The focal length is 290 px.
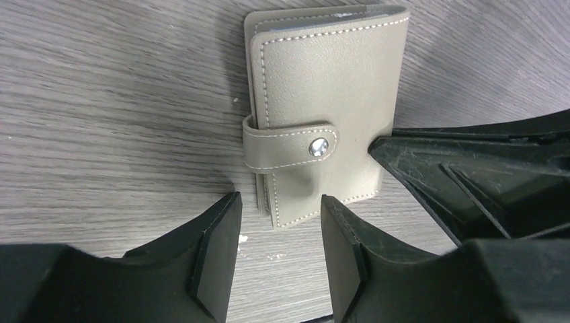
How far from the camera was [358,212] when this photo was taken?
21.2 centimetres

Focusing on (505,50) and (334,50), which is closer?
(334,50)

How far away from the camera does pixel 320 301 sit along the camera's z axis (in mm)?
252

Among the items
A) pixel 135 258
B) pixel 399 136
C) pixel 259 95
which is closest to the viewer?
pixel 135 258

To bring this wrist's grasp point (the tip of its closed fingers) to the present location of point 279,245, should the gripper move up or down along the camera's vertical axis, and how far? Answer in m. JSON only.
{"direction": "down", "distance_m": 0.035}

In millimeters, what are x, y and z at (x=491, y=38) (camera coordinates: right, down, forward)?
(133, -80, 186)

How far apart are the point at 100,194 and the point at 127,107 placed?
40 millimetres

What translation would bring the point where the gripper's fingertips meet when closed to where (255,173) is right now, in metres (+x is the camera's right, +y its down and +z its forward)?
(-0.011, -0.013, -0.012)

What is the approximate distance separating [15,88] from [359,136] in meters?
0.136

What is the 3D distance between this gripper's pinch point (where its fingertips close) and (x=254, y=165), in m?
0.029

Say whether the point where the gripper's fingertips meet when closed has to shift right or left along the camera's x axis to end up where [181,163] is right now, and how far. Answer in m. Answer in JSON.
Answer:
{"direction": "left", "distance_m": 0.043}

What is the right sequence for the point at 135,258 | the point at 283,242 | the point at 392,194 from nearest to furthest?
1. the point at 135,258
2. the point at 283,242
3. the point at 392,194

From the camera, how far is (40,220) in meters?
0.113

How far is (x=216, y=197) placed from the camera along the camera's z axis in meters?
0.147

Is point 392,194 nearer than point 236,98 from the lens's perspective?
No

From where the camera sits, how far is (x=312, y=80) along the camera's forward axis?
4.60 inches

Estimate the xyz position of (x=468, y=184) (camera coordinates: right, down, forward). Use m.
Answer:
(0.094, 0.011, 0.148)

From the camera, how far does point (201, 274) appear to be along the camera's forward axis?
78 mm

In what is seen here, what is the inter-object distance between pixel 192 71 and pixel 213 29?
0.018 metres

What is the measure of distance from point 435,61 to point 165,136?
0.158m

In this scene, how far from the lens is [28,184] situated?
10.5 cm

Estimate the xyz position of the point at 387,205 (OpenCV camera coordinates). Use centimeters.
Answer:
(8.0, 3.4, 22.6)

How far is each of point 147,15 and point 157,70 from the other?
0.018m

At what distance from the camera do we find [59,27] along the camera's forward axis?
0.291 ft

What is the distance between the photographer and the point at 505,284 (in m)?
0.031

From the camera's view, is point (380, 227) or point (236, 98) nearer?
point (236, 98)

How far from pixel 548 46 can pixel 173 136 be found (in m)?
0.281
